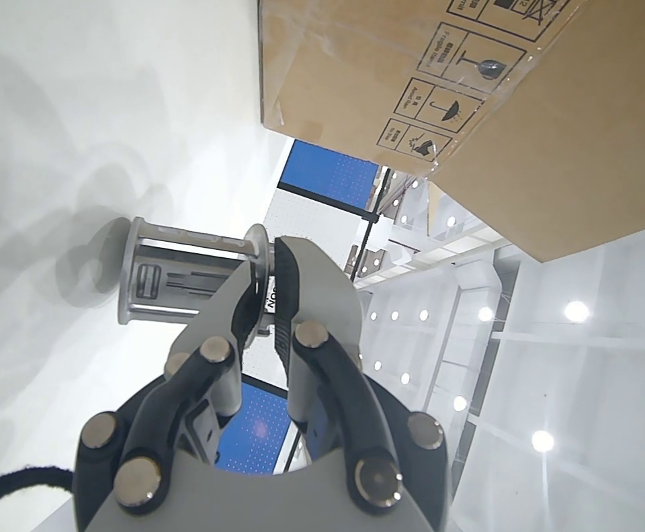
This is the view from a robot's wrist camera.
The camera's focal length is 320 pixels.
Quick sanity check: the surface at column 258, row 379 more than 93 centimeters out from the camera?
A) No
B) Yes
B) Yes
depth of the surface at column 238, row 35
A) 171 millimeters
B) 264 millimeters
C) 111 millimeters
A) 171 millimeters
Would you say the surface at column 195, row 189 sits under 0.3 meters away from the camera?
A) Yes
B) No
A) Yes
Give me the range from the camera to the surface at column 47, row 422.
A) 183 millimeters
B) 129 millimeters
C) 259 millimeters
B) 129 millimeters
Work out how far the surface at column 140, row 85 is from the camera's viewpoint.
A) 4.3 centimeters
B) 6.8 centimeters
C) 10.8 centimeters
C) 10.8 centimeters
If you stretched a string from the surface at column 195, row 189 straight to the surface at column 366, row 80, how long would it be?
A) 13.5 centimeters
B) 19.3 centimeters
A) 13.5 centimeters
